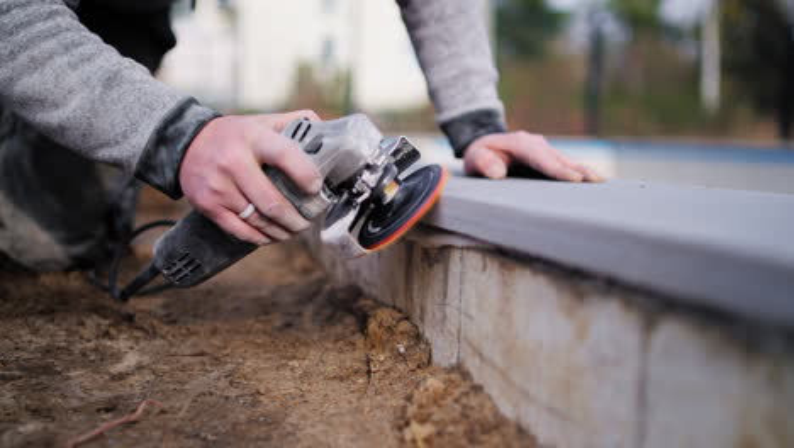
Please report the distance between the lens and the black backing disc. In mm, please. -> Close to 694 mm.
